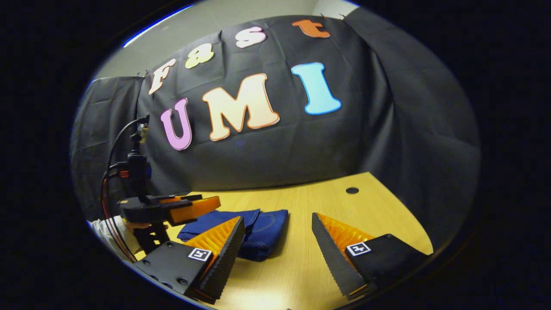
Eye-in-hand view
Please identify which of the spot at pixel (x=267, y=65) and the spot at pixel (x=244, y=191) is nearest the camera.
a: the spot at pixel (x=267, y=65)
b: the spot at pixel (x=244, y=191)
a
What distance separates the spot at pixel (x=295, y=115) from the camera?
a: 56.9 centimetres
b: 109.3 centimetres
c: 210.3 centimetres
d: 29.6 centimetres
a
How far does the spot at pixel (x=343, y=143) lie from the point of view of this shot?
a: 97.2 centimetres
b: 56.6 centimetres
b
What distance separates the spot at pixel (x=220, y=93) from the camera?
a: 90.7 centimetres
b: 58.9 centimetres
b
